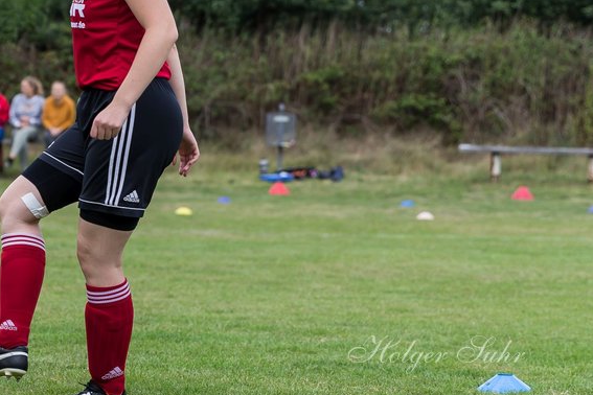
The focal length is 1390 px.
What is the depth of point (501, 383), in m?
5.430
